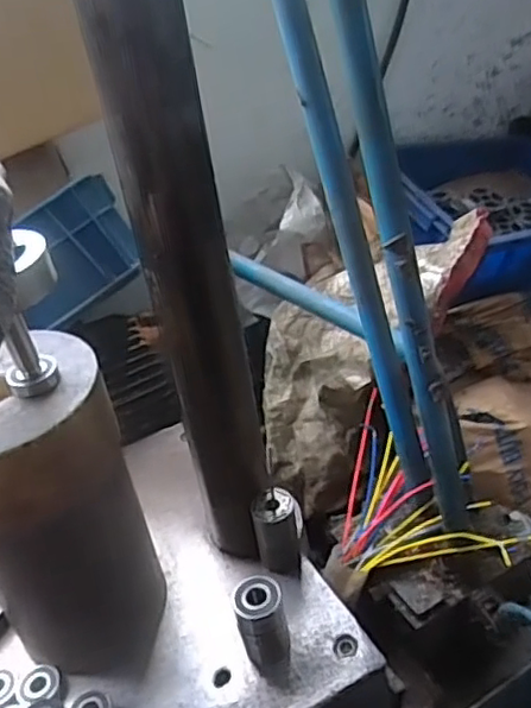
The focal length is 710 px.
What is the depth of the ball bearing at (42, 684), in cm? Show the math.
Endpoints: (19, 687), (65, 687)
Physical span ≈ 3.7 cm
Span in pixels = 65 - 19 = 46 px
Depth = focal length · physical span / span in pixels = 710 · 3.7 / 46 = 57.1 cm
